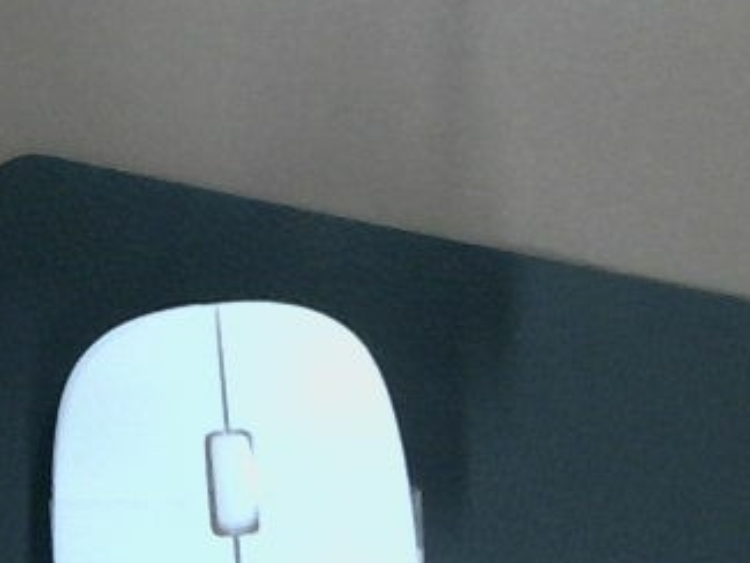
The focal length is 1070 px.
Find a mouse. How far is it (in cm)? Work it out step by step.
Location: (236, 541)
Edges: (51, 507), (414, 507)
Span in the image = 414 - 51 = 363 px
True span ≈ 5.7 cm
Depth = focal length · true span / span in the image = 1070 · 5.7 / 363 = 16.8 cm
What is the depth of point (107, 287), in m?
0.185
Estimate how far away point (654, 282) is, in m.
0.189
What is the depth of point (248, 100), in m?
0.186
